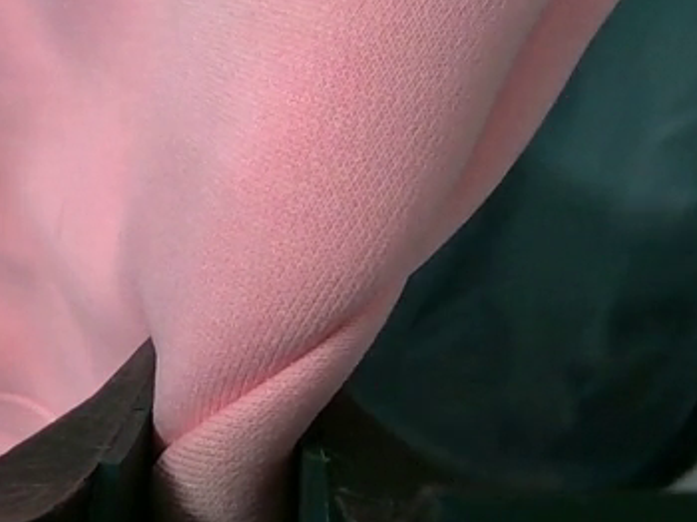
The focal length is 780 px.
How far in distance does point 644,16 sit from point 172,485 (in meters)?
0.402

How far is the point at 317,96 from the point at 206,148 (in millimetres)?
17

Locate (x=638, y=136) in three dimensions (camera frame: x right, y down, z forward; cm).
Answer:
(14.3, -6.2, 40.5)

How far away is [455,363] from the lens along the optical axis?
332 millimetres

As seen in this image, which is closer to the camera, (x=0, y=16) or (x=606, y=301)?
(x=0, y=16)

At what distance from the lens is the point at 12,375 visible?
0.637ft

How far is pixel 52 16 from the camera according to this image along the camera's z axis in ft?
0.544

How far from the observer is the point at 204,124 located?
0.306 feet

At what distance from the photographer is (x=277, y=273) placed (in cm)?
8.8

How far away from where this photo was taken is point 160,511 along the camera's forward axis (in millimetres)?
96

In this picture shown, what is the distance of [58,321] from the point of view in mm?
178

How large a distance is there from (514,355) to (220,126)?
0.847 ft

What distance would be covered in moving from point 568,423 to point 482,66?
25.7 centimetres

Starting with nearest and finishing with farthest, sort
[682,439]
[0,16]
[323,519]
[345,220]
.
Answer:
[323,519], [345,220], [0,16], [682,439]

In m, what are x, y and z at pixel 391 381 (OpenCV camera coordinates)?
(0.017, 0.051, 0.334)

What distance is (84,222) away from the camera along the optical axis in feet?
0.549

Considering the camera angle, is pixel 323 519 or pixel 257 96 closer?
pixel 323 519

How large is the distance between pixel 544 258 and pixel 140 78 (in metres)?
0.235

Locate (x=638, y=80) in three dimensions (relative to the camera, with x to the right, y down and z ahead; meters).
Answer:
(0.147, -0.092, 0.413)

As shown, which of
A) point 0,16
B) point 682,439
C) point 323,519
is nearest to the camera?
point 323,519

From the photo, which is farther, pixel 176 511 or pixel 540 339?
pixel 540 339

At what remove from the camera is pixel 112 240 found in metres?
0.161
